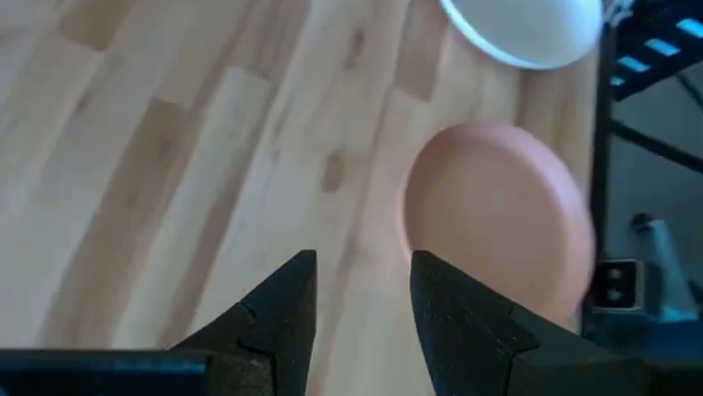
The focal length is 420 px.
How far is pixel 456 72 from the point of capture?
0.411 m

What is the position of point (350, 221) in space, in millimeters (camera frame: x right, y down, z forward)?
(-1, 19, 336)

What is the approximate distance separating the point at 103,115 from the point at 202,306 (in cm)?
15.7

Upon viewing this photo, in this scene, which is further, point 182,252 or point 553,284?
point 553,284

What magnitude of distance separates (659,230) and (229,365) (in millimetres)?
1785

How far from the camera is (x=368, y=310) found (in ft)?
1.056

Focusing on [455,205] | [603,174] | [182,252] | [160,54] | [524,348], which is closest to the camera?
[524,348]

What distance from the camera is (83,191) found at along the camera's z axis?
0.278 meters

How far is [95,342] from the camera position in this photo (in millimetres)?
259

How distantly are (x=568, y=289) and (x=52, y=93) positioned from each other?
44.4 cm

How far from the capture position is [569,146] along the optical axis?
1.427 ft

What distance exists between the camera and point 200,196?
0.303 metres

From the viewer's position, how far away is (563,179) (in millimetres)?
393

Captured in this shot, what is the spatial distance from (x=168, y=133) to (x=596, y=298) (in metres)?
0.381

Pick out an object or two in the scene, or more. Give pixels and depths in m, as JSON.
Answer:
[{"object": "off-white plate", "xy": [518, 8], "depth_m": 0.462}, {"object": "salmon plate", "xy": [498, 216], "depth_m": 0.382}]

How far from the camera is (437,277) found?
8.8 centimetres

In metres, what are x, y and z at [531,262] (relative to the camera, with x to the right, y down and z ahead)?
(0.160, 0.058, 0.380)
